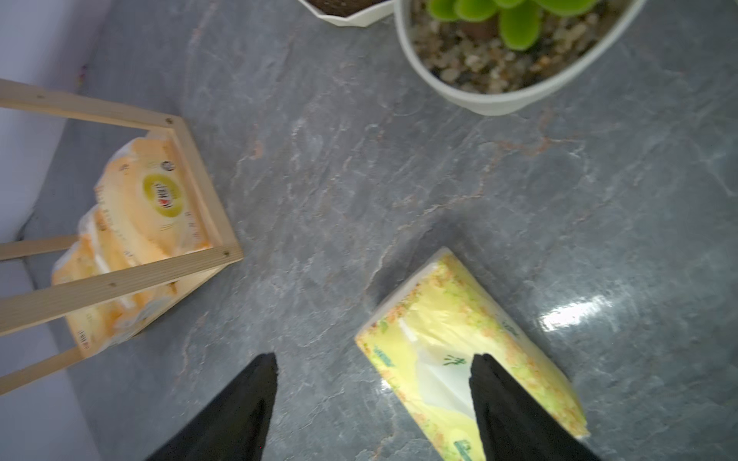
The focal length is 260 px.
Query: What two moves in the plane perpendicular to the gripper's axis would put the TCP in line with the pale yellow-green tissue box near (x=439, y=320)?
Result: Right 4.4 cm and down 3.9 cm.
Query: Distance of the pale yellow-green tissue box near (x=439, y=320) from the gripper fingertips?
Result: 8.6 cm.
